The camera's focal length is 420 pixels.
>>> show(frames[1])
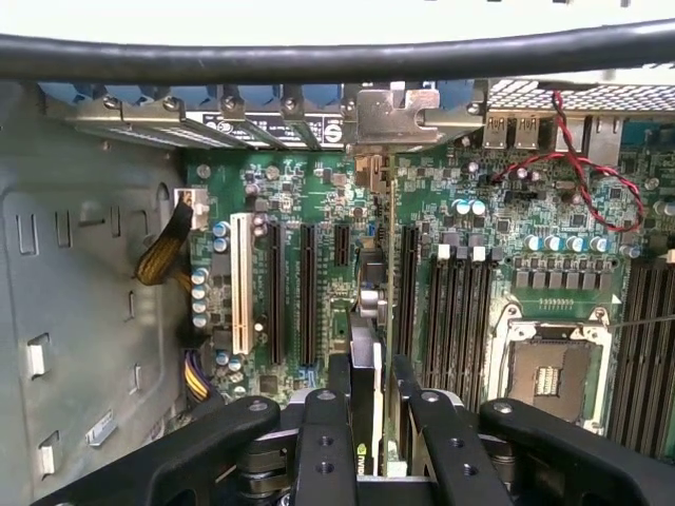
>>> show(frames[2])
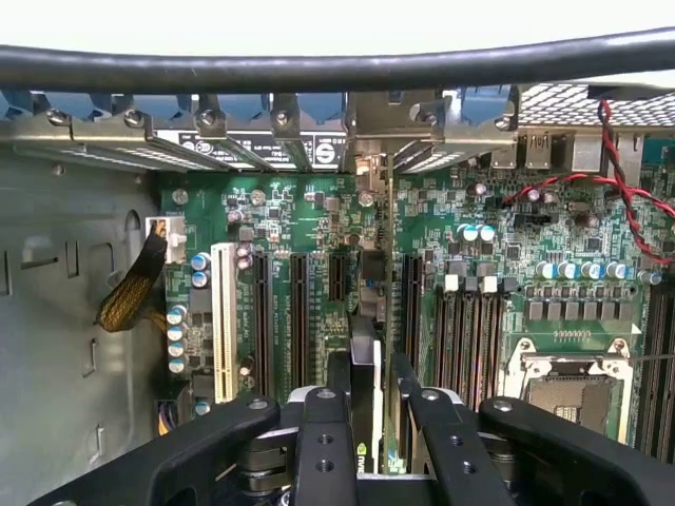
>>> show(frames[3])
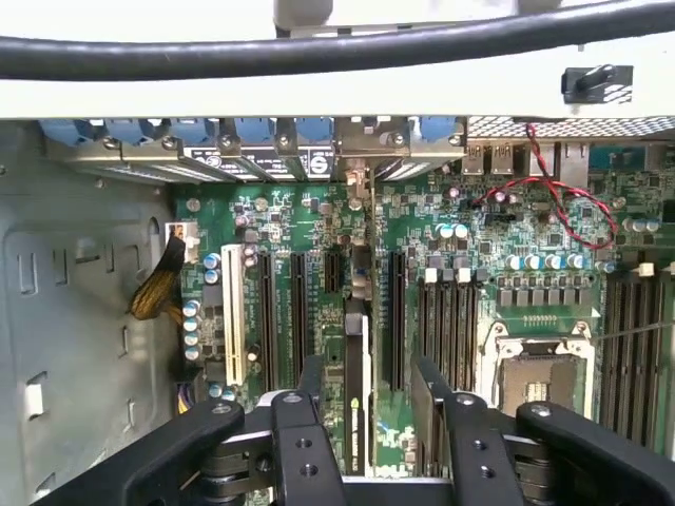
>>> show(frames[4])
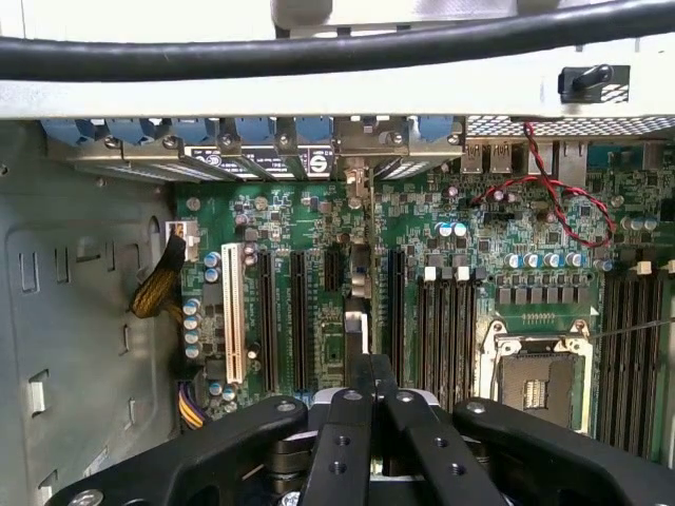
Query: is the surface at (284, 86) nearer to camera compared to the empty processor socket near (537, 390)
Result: yep
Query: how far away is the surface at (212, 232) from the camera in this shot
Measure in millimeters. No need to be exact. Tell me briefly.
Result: It's about 260 mm away.
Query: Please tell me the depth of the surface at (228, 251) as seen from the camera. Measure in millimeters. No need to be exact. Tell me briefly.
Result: 249 mm.
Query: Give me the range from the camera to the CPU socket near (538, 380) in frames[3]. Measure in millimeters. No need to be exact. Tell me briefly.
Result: About 272 mm from the camera.
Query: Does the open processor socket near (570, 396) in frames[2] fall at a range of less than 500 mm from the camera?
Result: yep
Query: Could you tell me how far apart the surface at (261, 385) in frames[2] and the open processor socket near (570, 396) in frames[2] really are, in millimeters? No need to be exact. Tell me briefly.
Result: Straight line: 178 mm.
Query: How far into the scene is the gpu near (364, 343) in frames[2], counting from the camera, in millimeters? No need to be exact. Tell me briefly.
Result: Roughly 147 mm.
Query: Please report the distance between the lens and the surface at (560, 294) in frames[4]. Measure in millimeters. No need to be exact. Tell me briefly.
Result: About 266 mm.
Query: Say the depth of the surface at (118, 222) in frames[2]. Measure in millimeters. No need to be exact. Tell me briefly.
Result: Approximately 195 mm.
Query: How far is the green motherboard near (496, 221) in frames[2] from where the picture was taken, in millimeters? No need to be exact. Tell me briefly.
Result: Roughly 228 mm.
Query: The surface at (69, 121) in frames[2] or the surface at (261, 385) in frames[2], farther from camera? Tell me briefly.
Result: I'd go with the surface at (261, 385) in frames[2].
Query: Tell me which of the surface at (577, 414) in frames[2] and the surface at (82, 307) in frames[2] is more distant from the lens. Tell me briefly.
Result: The surface at (577, 414) in frames[2] is farther.
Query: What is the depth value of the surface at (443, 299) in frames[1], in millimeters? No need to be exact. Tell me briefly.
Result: Estimated at 259 mm.
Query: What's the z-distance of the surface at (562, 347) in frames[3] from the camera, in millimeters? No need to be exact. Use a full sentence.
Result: The camera is 271 mm from the surface at (562, 347) in frames[3].
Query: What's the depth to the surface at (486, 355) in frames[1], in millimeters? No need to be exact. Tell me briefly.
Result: About 264 mm.
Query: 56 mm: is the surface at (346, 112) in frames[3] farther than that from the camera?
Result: yep
